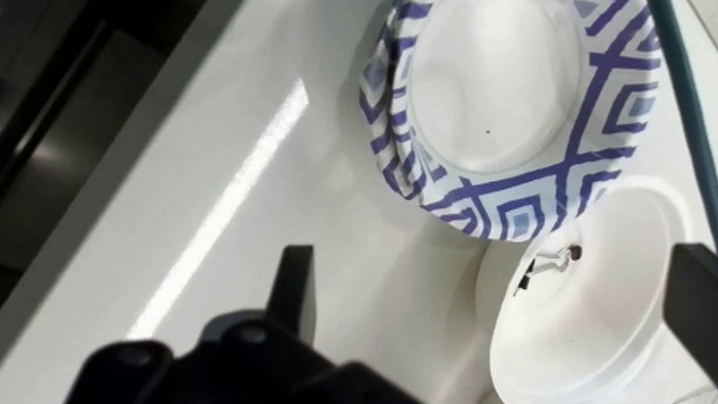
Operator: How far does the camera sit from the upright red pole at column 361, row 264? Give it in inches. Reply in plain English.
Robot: The camera can't see the upright red pole from here.
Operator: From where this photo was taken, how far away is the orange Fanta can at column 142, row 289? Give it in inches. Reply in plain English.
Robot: I can't spot any orange Fanta can.
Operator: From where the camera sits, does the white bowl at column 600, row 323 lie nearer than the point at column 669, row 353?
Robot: Yes
